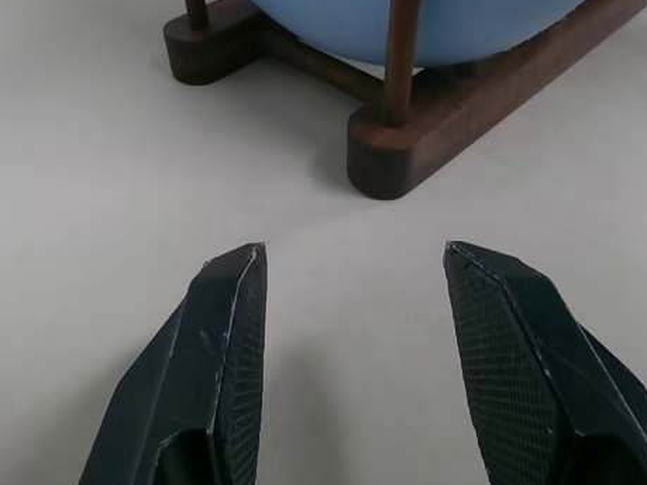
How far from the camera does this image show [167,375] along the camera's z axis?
6.6cm

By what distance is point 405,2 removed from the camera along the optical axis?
0.442ft

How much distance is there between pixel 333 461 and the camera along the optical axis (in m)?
0.11

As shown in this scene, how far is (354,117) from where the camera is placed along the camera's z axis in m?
0.17

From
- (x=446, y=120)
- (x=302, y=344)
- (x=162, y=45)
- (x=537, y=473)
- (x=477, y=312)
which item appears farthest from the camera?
(x=162, y=45)

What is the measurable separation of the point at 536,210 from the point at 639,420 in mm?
111

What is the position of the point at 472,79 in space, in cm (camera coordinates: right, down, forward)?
(4.9, -5.4, 18.2)

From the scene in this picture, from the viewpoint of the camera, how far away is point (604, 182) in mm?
175

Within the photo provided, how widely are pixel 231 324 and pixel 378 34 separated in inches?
4.47

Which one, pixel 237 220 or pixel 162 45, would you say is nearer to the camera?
pixel 237 220

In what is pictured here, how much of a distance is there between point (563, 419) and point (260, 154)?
0.453ft

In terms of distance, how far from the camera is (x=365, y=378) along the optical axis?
125mm

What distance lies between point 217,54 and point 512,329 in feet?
0.56

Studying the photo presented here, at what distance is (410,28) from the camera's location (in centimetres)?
14.0

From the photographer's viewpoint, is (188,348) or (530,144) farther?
(530,144)

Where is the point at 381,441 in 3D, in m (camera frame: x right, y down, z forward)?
(0.012, 0.040, 0.115)

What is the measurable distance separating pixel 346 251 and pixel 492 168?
0.06 m

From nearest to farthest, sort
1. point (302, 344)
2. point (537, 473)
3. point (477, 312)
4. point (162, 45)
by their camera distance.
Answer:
point (537, 473) → point (477, 312) → point (302, 344) → point (162, 45)

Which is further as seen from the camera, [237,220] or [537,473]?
[237,220]

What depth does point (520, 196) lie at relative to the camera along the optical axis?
17.1 cm

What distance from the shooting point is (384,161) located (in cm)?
16.0

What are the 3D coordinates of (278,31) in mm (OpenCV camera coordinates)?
(-18, -82, 214)
